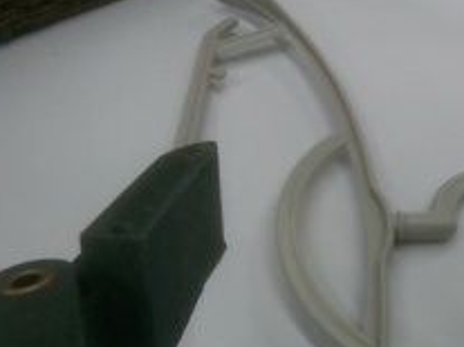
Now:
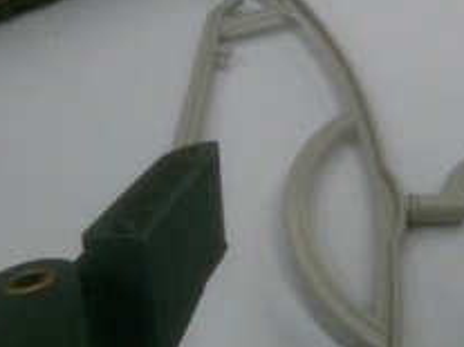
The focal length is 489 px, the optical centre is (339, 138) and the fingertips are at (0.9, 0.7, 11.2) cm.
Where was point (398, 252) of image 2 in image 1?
[385, 269]
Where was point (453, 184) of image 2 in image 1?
[440, 202]
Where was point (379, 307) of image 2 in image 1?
[367, 323]
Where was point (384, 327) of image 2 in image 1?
[371, 342]
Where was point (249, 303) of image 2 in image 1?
[242, 317]
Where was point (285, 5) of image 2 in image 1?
[278, 28]
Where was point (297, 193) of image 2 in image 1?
[288, 211]
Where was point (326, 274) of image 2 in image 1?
[315, 289]
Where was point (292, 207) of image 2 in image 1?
[283, 225]
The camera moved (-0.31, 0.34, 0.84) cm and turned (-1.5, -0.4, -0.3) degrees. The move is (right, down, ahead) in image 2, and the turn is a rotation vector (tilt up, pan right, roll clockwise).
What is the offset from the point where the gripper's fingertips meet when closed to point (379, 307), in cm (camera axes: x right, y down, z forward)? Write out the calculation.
In image 1: (367, 323)
Lens distortion: small
Corrected for the turn = (367, 323) rotated by (1.5, 0.4, 0.3) degrees = (369, 309)
Disparity in x = 369 - 379 = -10 px
Pixels from centre = 369 - 339 = 30 px
Depth = (focal length * move right - pixels from centre * move ahead) / disparity = (489 * (-0.31) - 30 * 0.84) / (-10) = (-151.59 - 25.2) / (-10) = -176.79 / (-10) = 17.7 cm
Right of the camera = (x - centre x) * depth / focal length = (379 - 339) * 17.7 / 489 = 1.4 cm
Down from the camera = (y - centre y) * depth / focal length = (307 - 138) * 17.7 / 489 = 6.1 cm
From the fingertips = (right, down, depth) - fingertips = (1.4, 6.1, 17.7) - (0.9, 0.7, 11.2) = (0.5, 5.4, 6.5) cm
Is that point where the fingertips would close? no
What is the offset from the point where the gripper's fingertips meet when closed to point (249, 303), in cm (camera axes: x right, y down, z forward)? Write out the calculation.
In image 1: (242, 317)
Lens distortion: small
Corrected for the turn = (242, 317) rotated by (1.5, 0.4, 0.3) degrees = (246, 302)
Disparity in x = 246 - 249 = -3 px, too small to triangulate
Depth by eye ≈ 18.9 cm
Right of the camera = (x - centre x) * depth / focal length = (249 - 339) * 18.9 / 489 = -3.5 cm
Down from the camera = (y - centre y) * depth / focal length = (303 - 138) * 18.9 / 489 = 6.4 cm
From the fingertips = (right, down, depth) - fingertips = (-3.5, 6.4, 18.9) - (0.9, 0.7, 11.2) = (-4.4, 5.7, 7.7) cm
Is that point where the fingertips would close? no
